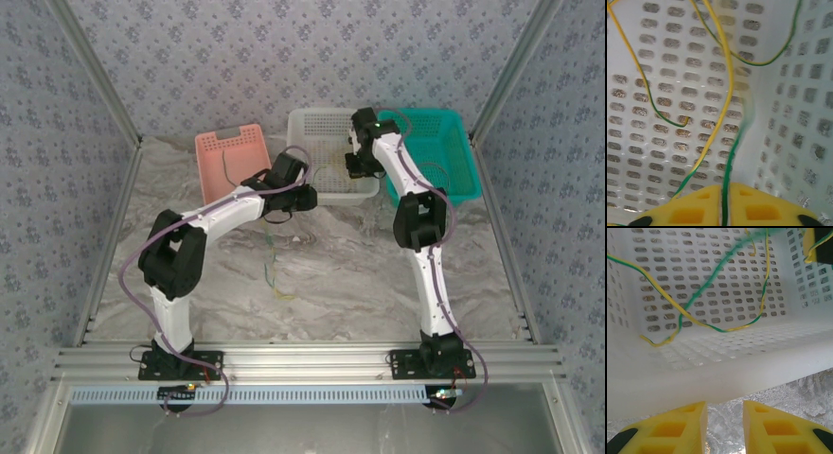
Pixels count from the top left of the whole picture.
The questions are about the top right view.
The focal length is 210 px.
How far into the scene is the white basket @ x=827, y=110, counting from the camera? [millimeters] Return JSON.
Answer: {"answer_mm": 78}
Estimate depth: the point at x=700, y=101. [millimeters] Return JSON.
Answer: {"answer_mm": 135}
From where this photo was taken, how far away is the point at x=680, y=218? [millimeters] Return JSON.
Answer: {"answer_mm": 71}
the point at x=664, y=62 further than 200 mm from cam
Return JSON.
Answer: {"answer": false}
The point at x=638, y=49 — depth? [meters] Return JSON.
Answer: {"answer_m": 0.133}
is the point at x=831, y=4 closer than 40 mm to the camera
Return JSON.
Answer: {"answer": false}
